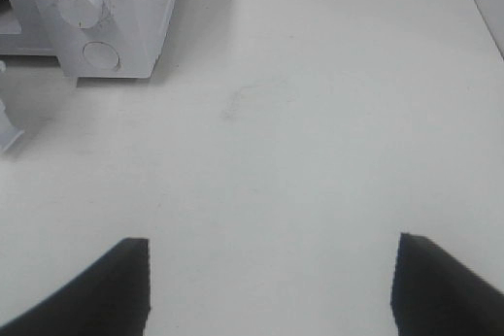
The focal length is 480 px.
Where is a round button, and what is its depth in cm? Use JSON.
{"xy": [100, 54], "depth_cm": 50.0}
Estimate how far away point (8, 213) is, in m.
0.428
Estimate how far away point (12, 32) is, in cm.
49.7
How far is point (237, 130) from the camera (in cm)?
49.7
